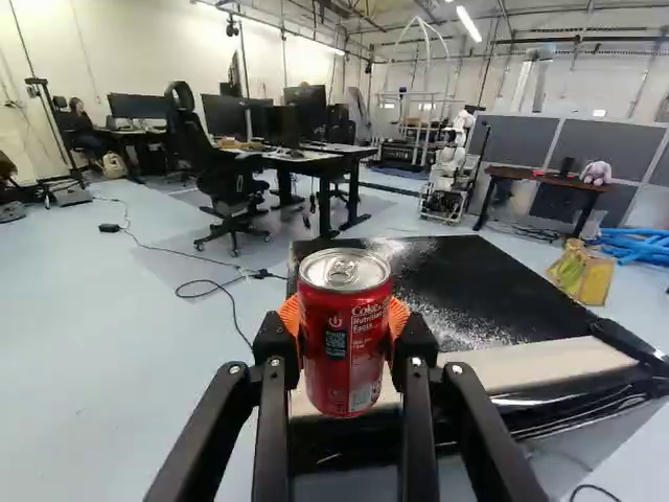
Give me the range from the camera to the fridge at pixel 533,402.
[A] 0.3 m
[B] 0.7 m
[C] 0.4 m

A

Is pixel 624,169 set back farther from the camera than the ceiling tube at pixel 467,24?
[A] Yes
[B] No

B

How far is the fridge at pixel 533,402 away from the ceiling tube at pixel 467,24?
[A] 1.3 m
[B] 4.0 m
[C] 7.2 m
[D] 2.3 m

C

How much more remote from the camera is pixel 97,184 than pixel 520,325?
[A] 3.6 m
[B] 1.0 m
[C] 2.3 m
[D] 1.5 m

A

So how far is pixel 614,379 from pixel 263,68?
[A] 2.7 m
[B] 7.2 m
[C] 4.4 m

B

